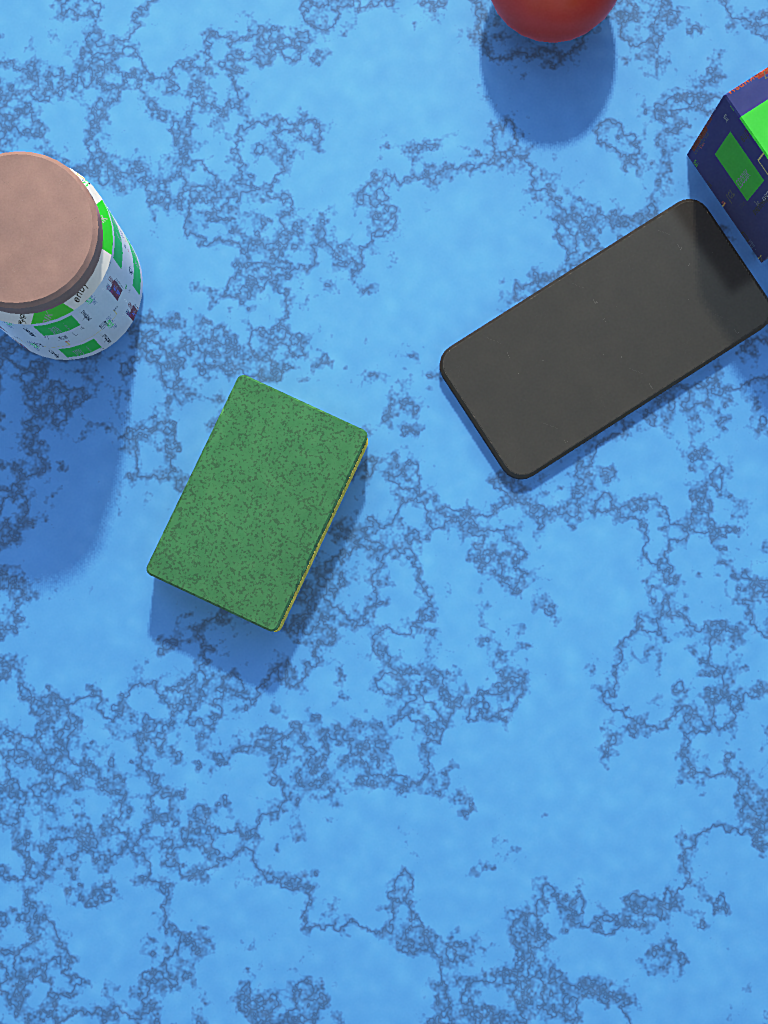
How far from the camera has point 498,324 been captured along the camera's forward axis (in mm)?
725

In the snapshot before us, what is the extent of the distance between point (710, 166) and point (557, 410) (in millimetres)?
145

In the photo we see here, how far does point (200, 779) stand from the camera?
0.712m

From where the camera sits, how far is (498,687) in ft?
2.350

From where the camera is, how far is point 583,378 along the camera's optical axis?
722 millimetres

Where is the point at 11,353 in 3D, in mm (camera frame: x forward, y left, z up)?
(732, 191, 81)

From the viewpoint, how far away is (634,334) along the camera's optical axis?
28.52 inches

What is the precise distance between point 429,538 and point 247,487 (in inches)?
3.80

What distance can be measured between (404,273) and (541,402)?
3.84 inches

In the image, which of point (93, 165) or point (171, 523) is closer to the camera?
point (171, 523)

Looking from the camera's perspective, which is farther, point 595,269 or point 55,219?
point 595,269

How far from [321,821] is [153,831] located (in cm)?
8.3

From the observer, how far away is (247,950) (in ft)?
2.311

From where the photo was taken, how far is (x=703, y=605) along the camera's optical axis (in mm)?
720

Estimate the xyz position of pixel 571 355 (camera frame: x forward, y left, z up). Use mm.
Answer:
(723, -95, 79)

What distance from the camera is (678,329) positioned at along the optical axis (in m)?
0.725

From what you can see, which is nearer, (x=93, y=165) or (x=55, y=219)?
(x=55, y=219)
